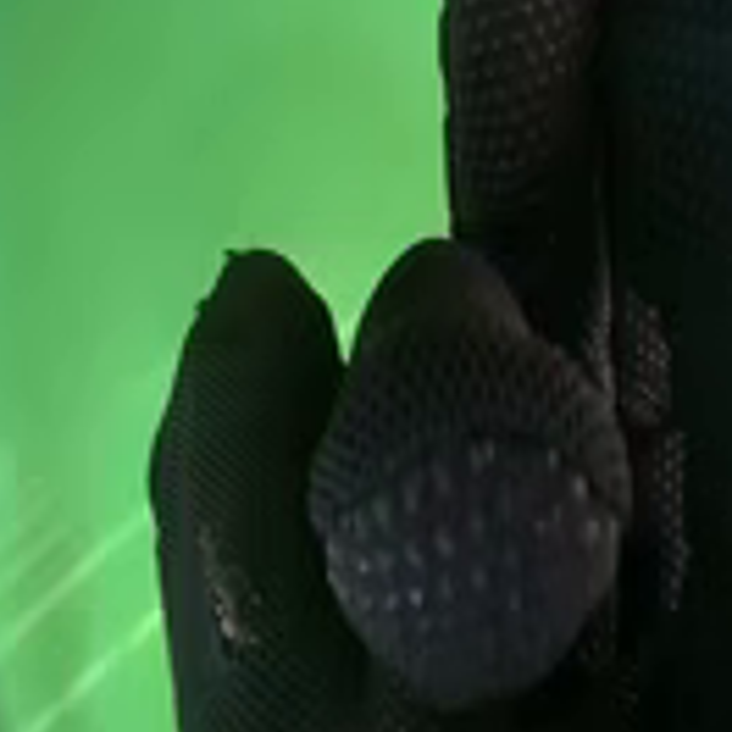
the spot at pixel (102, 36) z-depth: 32.8 centimetres
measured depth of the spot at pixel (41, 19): 32.0 centimetres
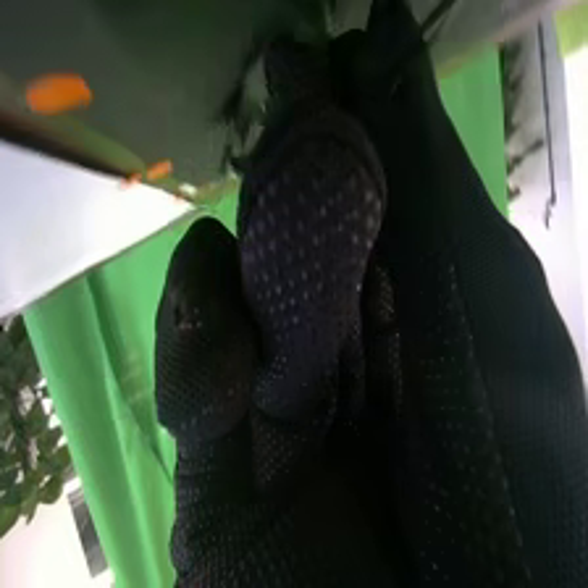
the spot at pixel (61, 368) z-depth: 109.8 centimetres
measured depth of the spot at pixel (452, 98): 101.5 centimetres
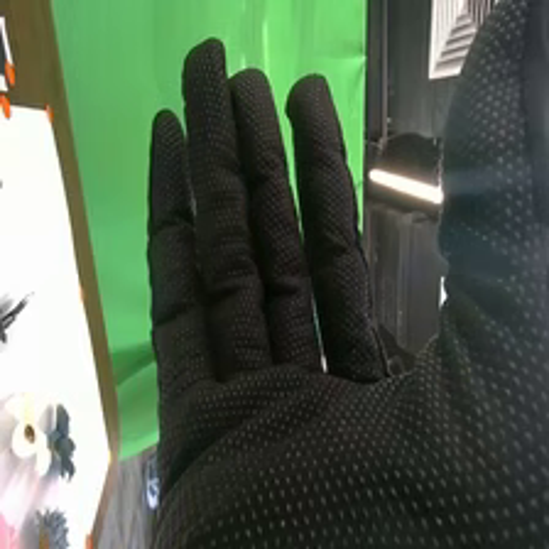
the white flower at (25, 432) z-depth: 25.2 centimetres
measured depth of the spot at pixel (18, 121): 26.5 centimetres
